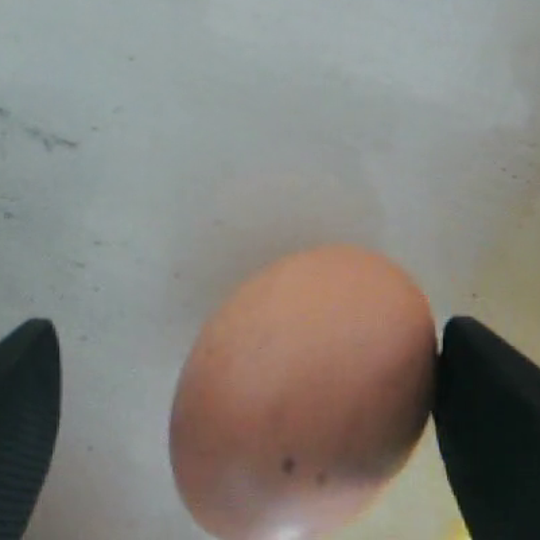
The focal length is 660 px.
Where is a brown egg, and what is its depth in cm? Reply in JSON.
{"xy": [306, 388], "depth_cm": 10.3}
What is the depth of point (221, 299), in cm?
13.8
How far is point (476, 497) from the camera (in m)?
0.10
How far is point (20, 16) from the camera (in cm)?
11.6
